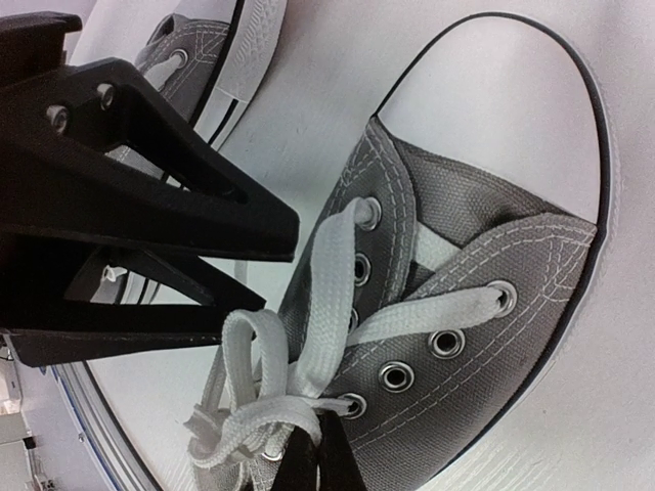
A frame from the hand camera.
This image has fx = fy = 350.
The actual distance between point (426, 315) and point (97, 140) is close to ninety-seven millimetres.
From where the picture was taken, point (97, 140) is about eighty-two millimetres away.
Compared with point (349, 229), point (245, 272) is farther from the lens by ninety-six millimetres.
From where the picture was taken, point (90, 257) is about ninety-eight millimetres away.
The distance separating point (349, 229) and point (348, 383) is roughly forty millimetres.
